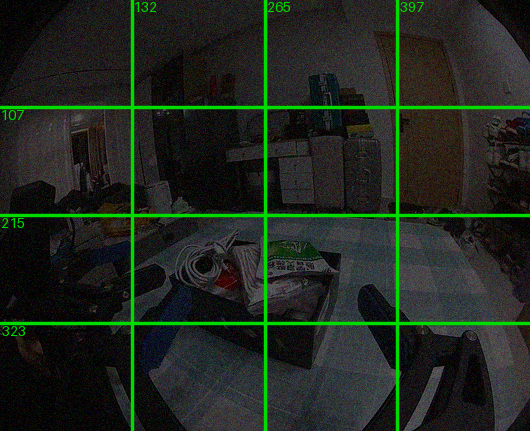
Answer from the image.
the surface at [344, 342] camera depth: 19.3 centimetres
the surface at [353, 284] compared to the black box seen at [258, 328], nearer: The black box seen at [258, 328]
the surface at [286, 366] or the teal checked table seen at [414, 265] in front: The surface at [286, 366]
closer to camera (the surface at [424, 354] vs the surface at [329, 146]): The surface at [424, 354]
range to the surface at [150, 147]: 263.5 centimetres
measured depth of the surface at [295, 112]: 173.6 centimetres
